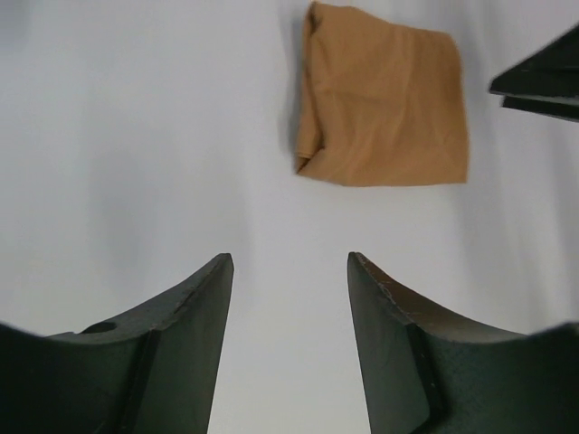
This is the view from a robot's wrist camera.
Question: Could you estimate how far the point at [432, 49] is from the camera? (in centimeters)
Answer: Close to 38.6 centimeters.

Question: Range to the point at [459, 167]? (in centimeters)
Answer: Close to 39.0 centimeters.

Question: what is distance of the point at [193, 155] to the camera
(in centimeters)
Answer: The point at [193, 155] sits about 31.1 centimeters away.

Question: Tell me the distance from the camera to the point at [441, 147]. (in centimeters)
Answer: Depth: 38.2 centimeters.

Question: What's the camera's distance to the point at [388, 357]? (in centimeters)
Answer: 9.0 centimeters.

Question: Estimate depth: the point at [142, 199]. (in centimeters)
Answer: 29.3 centimeters, roughly.

Question: If you measured straight from the point at [432, 49] to the point at [193, 155] with a ruler, what would you get? (in centimeters)
Answer: Roughly 28.5 centimeters in a straight line.

Question: If I'm looking through this camera, how far away is the point at [221, 322]? (in centimeters)
Answer: I'd say 12.8 centimeters.

